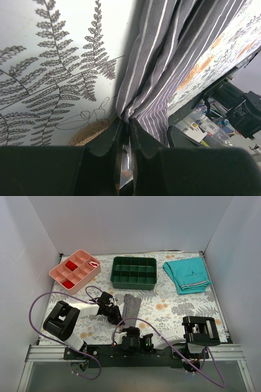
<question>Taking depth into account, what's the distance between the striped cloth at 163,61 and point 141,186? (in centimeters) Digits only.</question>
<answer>7.3</answer>
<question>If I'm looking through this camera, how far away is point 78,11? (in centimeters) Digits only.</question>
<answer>5.8</answer>
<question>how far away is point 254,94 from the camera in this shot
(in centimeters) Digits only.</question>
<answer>39.6</answer>
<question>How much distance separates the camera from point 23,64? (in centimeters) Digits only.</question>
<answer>5.8</answer>
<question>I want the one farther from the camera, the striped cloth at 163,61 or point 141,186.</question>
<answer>striped cloth at 163,61</answer>
